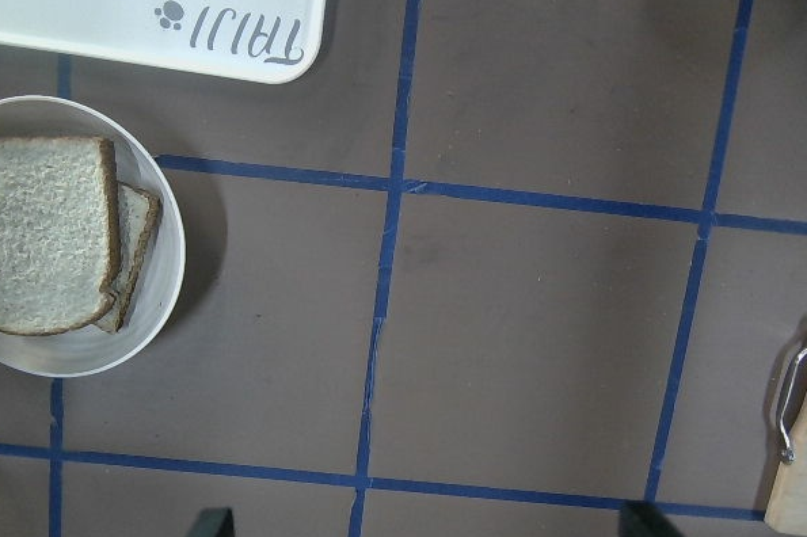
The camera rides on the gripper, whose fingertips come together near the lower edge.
Lateral offset direction of the plate at column 84, row 351 relative to the TCP: left or right? Answer: The plate at column 84, row 351? left.
How deep is the plate at column 84, row 351 relative to the fingertips, in the gripper's pointing direction? Answer: Approx. 0.309 m.
